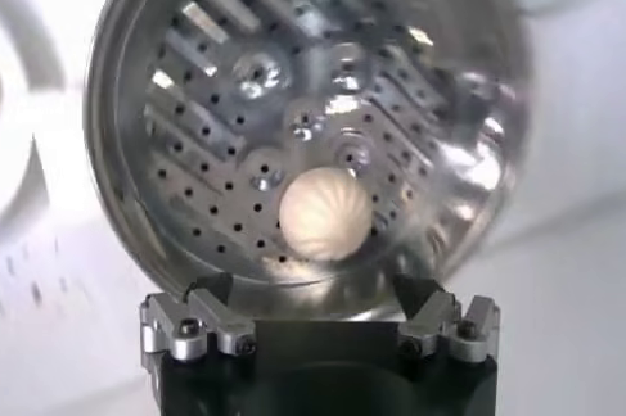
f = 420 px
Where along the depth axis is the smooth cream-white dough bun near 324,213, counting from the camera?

0.335 m

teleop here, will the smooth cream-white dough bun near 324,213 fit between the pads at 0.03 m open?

no

